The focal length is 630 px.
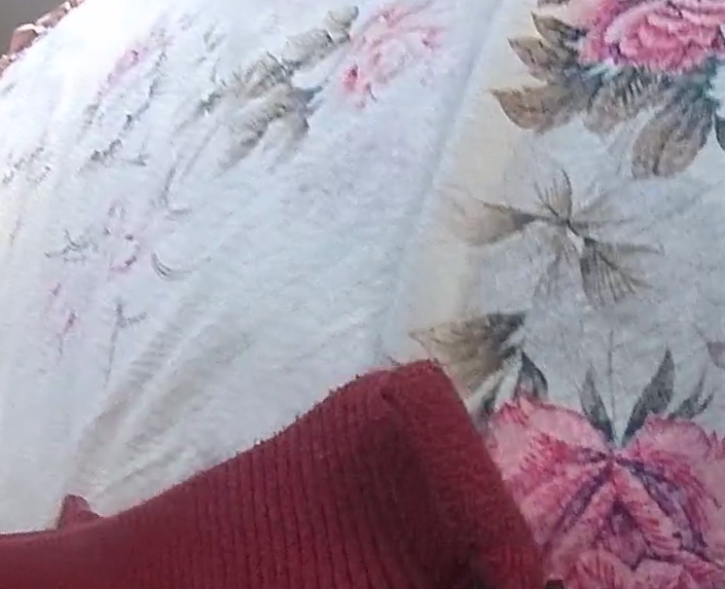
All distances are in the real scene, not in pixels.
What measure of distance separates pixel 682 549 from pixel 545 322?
8.4cm

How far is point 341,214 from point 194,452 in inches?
4.87

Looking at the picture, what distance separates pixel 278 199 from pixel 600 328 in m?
0.20

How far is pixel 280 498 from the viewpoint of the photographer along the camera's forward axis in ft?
0.52

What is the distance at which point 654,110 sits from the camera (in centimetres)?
21.0

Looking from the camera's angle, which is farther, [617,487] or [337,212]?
[337,212]

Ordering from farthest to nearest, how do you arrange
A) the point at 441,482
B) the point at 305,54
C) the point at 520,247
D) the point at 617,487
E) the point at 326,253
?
the point at 305,54 → the point at 326,253 → the point at 520,247 → the point at 617,487 → the point at 441,482

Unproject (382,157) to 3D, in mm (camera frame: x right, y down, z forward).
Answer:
(7, -64, 293)

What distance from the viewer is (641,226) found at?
187 mm

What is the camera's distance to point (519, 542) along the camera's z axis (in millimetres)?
116

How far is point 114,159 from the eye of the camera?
516 millimetres

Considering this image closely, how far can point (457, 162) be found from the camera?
25.3cm

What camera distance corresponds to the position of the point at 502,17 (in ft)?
0.95

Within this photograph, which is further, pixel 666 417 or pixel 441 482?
pixel 666 417

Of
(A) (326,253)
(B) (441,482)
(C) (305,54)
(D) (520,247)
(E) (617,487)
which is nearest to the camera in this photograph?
(B) (441,482)

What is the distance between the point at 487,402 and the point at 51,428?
303 mm

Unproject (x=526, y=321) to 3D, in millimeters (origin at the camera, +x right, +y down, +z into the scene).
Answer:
(52, 8, 197)

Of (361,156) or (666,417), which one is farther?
(361,156)

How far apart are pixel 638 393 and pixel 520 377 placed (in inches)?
1.53

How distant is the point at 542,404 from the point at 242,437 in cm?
13.1

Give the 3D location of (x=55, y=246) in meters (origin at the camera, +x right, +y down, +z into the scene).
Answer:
(-0.272, -0.056, 0.508)

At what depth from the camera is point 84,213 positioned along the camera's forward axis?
1.635ft

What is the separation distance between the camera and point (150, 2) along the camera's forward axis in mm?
715
